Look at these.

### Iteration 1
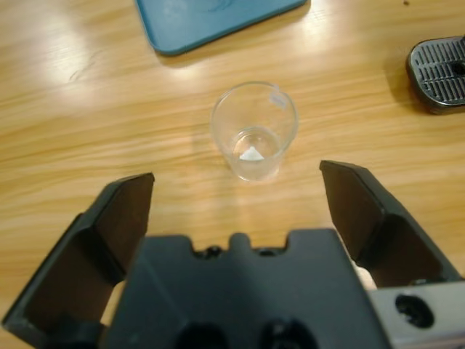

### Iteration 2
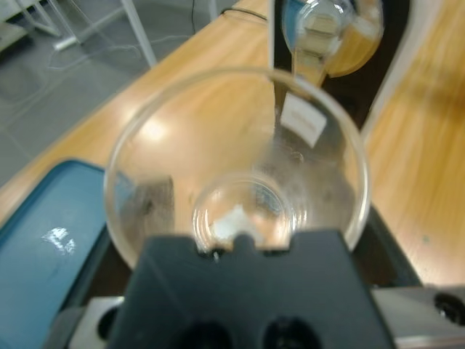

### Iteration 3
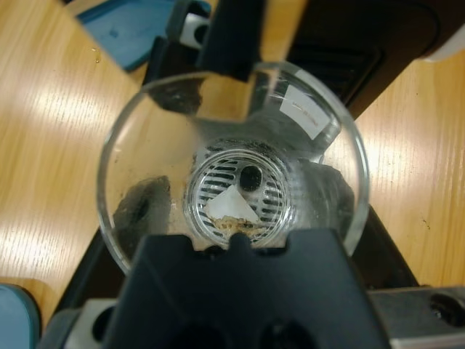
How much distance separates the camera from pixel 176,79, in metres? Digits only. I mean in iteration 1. 0.285
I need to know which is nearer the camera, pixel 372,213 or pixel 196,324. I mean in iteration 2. pixel 196,324
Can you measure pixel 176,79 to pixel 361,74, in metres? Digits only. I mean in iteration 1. 0.232
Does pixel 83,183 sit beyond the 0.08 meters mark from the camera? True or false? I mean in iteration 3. True.
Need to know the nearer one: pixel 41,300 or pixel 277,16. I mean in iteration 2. pixel 277,16
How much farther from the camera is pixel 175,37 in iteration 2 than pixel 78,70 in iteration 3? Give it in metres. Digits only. 1.593
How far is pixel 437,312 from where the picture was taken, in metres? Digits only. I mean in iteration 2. 0.045
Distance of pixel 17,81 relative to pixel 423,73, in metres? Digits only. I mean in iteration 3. 0.363
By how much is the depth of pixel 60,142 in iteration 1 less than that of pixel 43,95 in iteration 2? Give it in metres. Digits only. 1.374
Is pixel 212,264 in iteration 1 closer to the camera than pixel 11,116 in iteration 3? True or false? True.
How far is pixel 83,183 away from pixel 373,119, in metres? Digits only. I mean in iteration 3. 0.237
